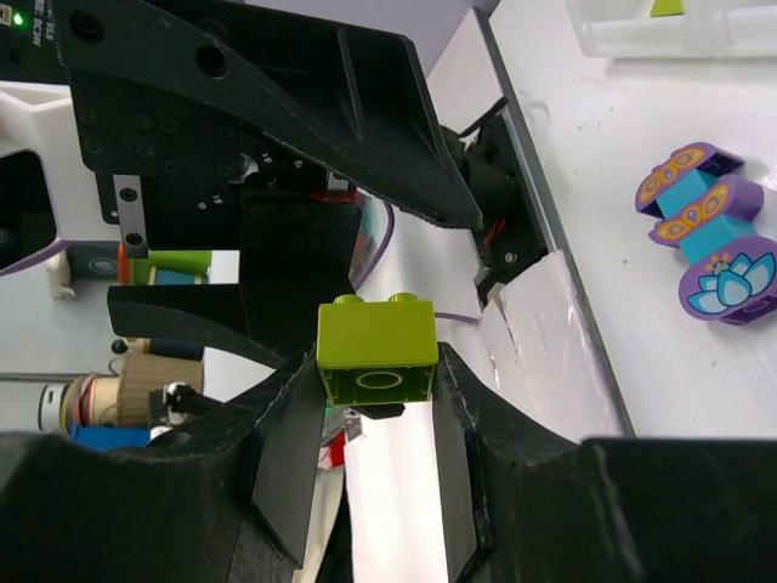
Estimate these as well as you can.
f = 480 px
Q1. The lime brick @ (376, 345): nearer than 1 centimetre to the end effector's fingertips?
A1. no

